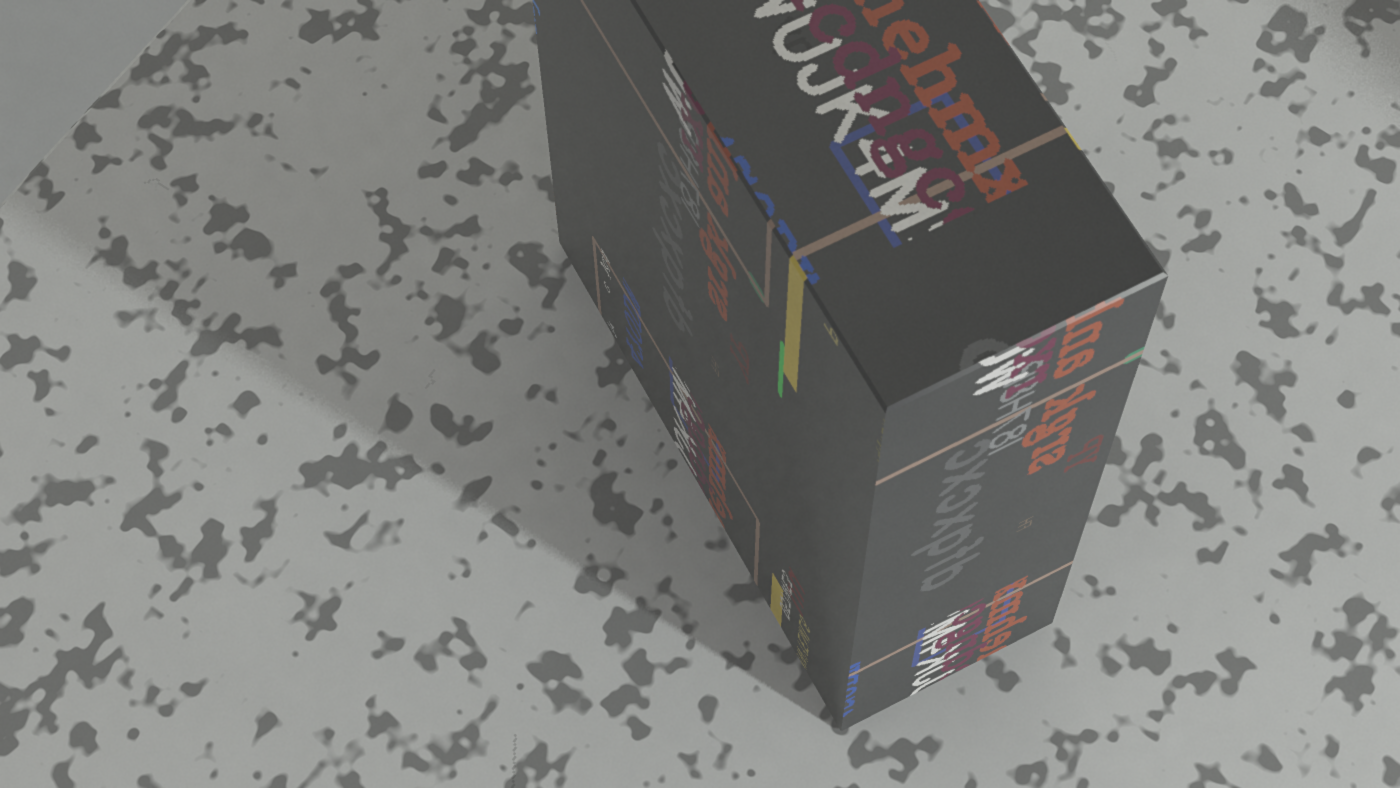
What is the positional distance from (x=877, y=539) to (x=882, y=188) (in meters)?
0.08

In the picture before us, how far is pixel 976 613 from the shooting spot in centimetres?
63.7

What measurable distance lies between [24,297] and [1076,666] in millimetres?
306

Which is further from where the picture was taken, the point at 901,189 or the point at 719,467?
the point at 719,467

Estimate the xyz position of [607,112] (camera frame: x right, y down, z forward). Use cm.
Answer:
(-2.1, -6.5, 59.9)

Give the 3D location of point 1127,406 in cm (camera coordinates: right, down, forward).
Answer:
(11.6, 0.3, 70.7)

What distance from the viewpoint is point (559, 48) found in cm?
61.6

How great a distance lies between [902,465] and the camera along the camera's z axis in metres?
0.52

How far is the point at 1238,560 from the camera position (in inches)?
27.05

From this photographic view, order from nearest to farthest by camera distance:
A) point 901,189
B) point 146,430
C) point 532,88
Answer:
point 901,189, point 146,430, point 532,88

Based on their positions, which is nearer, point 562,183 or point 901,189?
point 901,189

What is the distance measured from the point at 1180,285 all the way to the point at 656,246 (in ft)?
0.59

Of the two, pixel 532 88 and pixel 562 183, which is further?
pixel 532 88

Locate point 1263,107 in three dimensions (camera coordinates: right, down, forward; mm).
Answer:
(162, -83, 747)

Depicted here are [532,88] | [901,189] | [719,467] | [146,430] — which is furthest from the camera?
[532,88]

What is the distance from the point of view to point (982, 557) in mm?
600

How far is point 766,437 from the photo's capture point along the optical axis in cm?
59.6

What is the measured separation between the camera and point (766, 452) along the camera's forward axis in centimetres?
60.3

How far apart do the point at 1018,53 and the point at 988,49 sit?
0.23 meters

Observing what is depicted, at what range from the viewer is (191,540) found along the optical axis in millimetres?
691

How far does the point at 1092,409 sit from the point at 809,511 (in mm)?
74

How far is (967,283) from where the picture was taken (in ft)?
1.65

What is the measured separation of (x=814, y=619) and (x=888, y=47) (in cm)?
16.6
